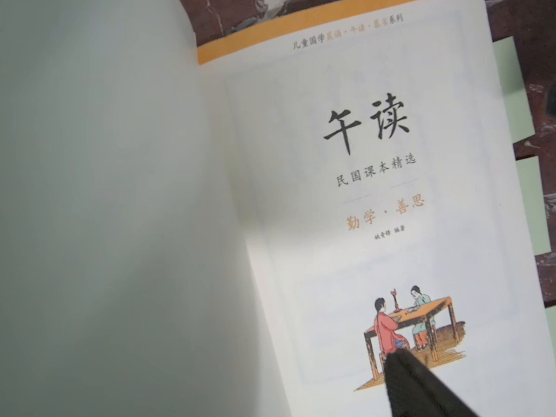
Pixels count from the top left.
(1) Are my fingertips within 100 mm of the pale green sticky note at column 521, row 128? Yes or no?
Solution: no
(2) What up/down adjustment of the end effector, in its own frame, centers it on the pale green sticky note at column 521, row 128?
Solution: up by 36 mm
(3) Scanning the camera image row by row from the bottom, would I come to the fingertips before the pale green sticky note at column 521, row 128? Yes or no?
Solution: yes
